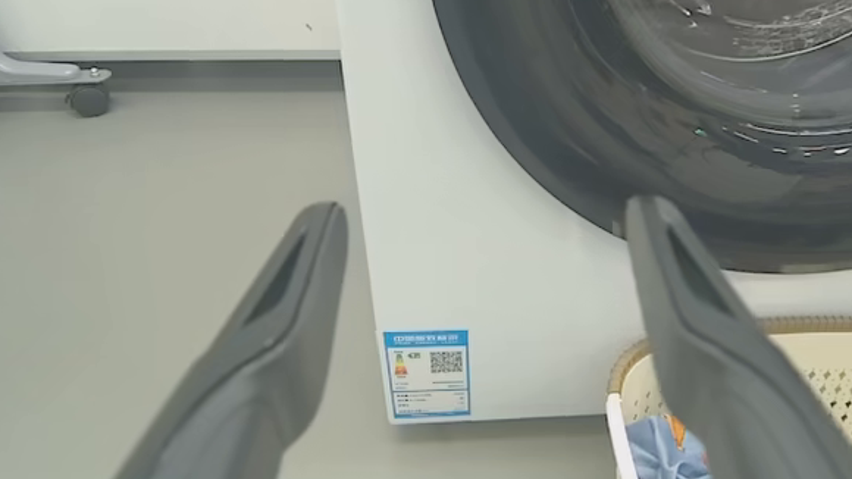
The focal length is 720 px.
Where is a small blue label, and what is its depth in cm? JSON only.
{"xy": [429, 354], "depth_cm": 55.9}
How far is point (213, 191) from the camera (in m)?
0.919
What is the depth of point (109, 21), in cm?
108.7
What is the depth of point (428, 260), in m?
0.510
